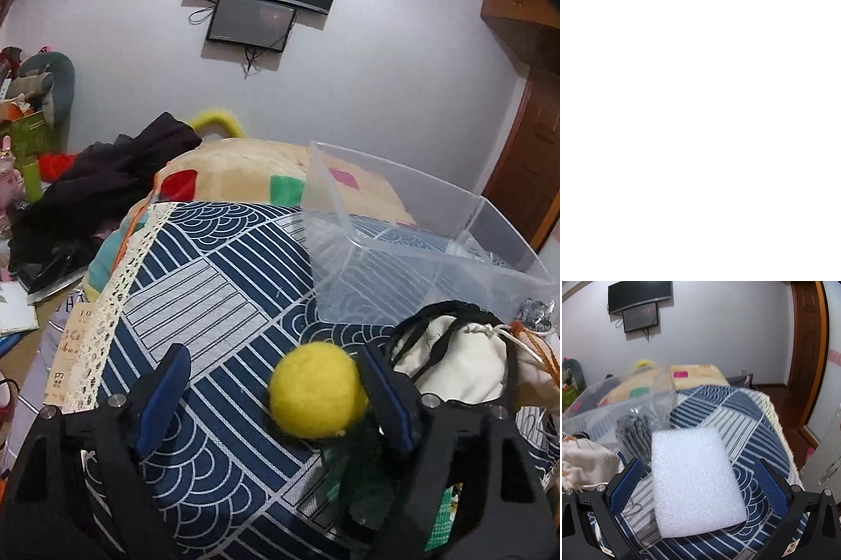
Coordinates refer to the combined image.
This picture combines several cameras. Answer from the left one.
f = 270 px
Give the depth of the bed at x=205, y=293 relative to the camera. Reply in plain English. Depth: 6.7 inches.
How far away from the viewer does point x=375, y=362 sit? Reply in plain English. Around 3.7 inches.
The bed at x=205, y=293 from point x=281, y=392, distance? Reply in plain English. It's about 3.6 inches.
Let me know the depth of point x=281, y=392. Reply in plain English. Looks like 4.1 inches.
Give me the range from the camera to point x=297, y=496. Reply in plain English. It's roughly 3.8 inches from the lens.
